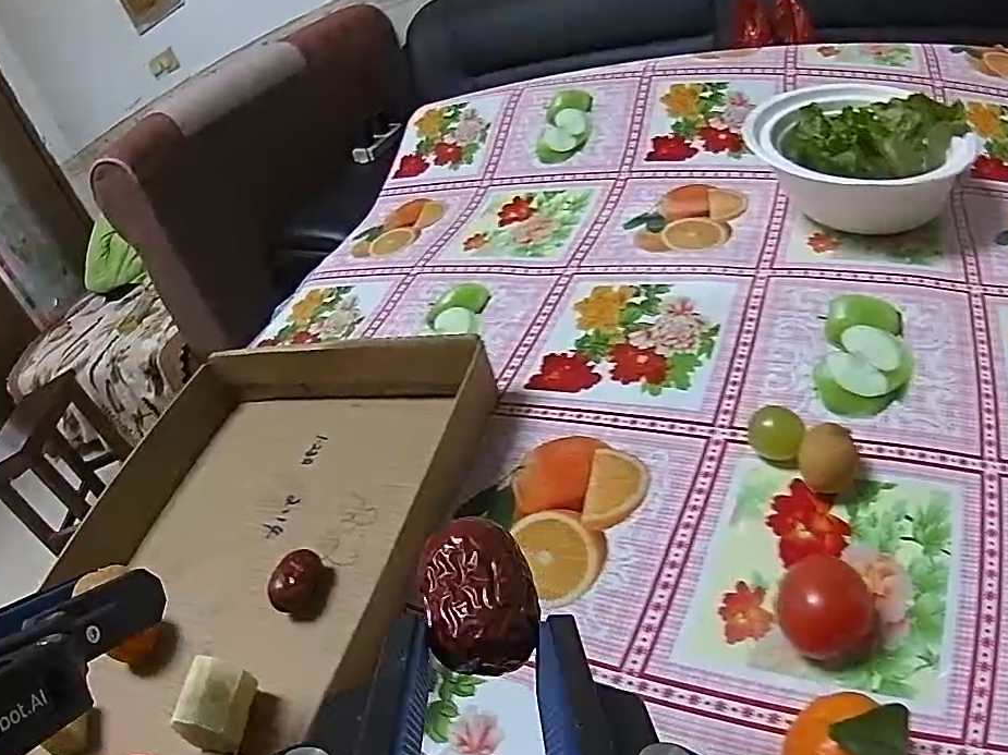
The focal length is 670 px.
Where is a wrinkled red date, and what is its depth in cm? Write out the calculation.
Pixel: (480, 599)
Endpoints: (462, 519), (495, 674)
Size in the image = √((495 - 462)² + (674 - 519)²) = 158 px
Real size ≈ 3.1 cm
Distance = focal length × real size / size in the image = 670 × 3.1 / 158 = 13.1 cm
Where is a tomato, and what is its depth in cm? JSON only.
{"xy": [825, 609], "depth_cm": 18.5}
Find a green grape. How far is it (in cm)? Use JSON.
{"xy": [776, 433], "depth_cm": 25.1}
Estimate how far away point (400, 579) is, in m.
0.26
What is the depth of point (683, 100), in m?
0.46
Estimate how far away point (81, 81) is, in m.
2.27
